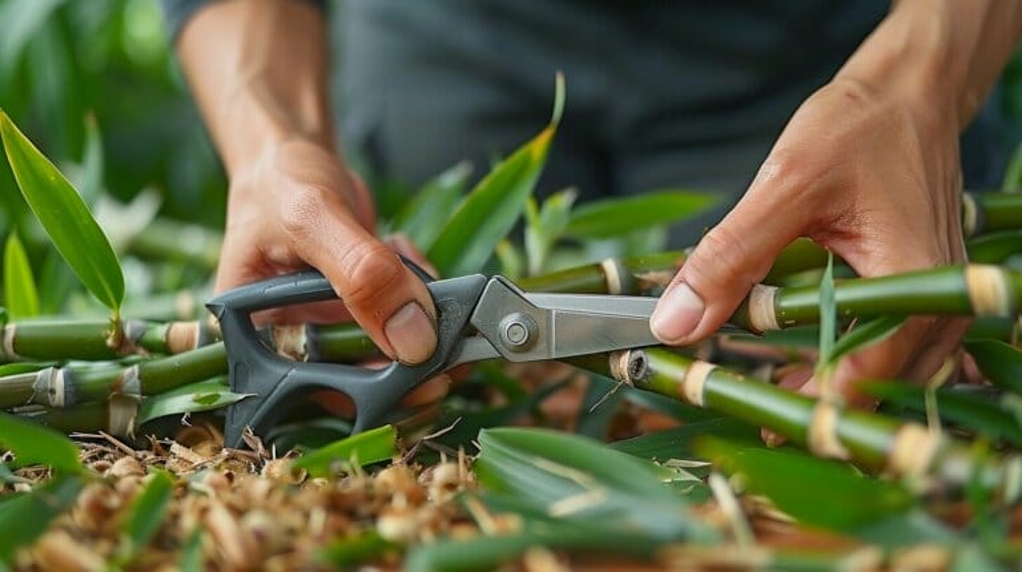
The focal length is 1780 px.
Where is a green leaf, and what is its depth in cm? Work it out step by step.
Pixel: (584, 482)
Opposite edges: (481, 450), (715, 535)
Apparent size = √((715 - 481)² + (535 - 450)²) = 249 px
Physical size ≈ 10.3 cm
Distance = focal length · physical size / apparent size = 1780 · 10.3 / 249 = 73.6 cm
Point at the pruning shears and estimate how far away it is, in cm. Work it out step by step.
Pixel: (458, 341)
Opposite edges: (230, 365), (650, 313)
Apparent size = √((650 - 230)² + (365 - 313)²) = 423 px
Physical size ≈ 20.0 cm
Distance = focal length · physical size / apparent size = 1780 · 20.0 / 423 = 84.2 cm
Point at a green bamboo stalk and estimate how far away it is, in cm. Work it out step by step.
Pixel: (816, 421)
Opposite edges: (608, 361), (1020, 484)
Apparent size = √((1020 - 608)² + (484 - 361)²) = 430 px
Physical size ≈ 17.5 cm
Distance = focal length · physical size / apparent size = 1780 · 17.5 / 430 = 72.4 cm
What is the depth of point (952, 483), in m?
0.683
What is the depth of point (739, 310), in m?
0.824
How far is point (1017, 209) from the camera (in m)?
0.923
